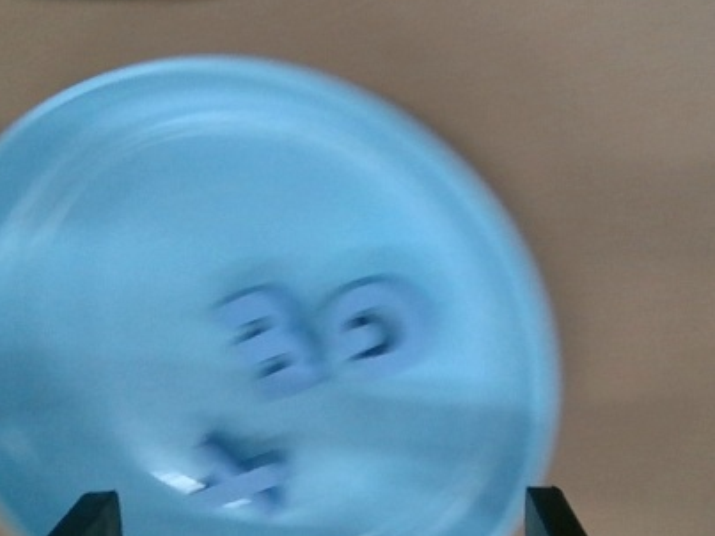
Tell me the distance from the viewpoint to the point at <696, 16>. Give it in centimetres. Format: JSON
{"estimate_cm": 19.2}

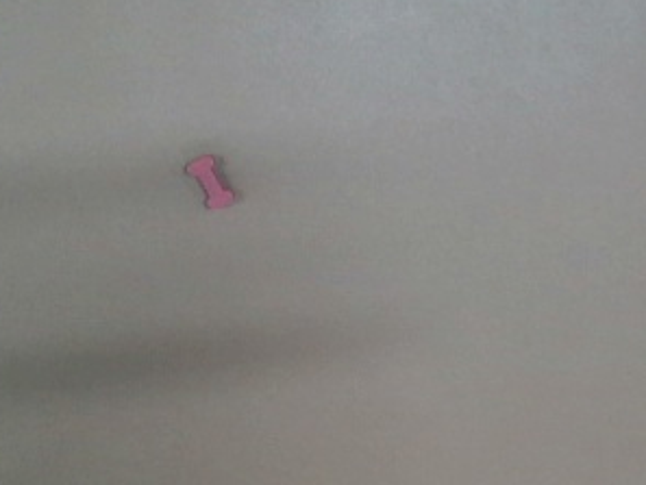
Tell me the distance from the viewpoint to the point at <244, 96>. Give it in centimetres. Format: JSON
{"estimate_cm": 53.1}

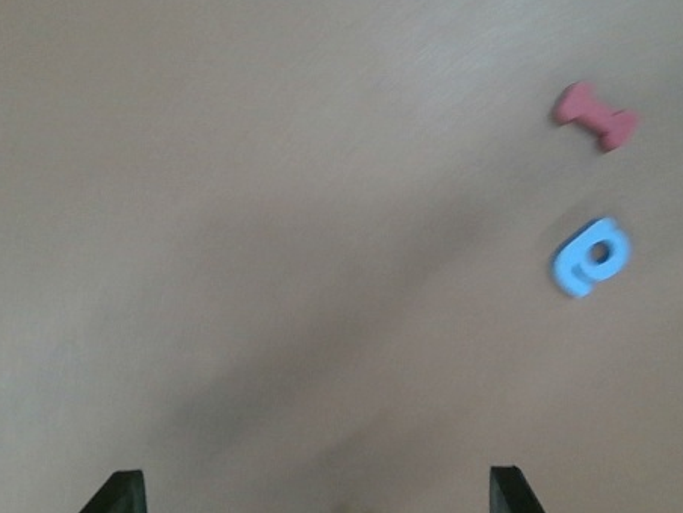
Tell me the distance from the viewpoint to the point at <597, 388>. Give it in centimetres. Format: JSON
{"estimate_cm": 27.1}

